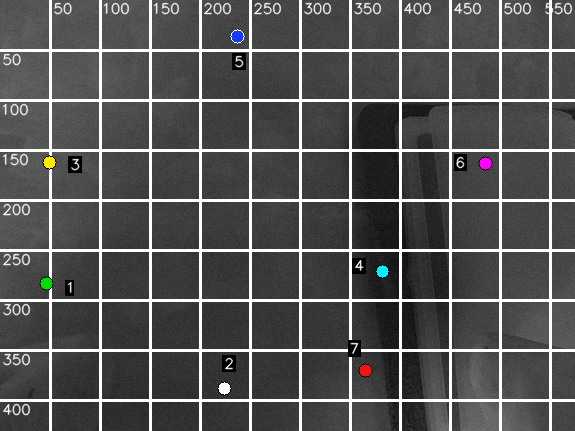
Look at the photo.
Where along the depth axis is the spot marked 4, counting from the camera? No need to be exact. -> 10 centimetres
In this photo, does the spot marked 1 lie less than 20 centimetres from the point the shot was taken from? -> yes
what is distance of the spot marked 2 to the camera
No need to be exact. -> 10 centimetres
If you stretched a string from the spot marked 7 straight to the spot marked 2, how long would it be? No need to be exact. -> 4 centimetres
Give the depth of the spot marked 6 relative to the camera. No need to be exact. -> 11 centimetres
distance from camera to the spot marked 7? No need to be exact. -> 11 centimetres
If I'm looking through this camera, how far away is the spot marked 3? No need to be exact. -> 10 centimetres
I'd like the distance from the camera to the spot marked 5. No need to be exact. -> 11 centimetres
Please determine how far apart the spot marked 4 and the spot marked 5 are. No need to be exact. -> 9 centimetres
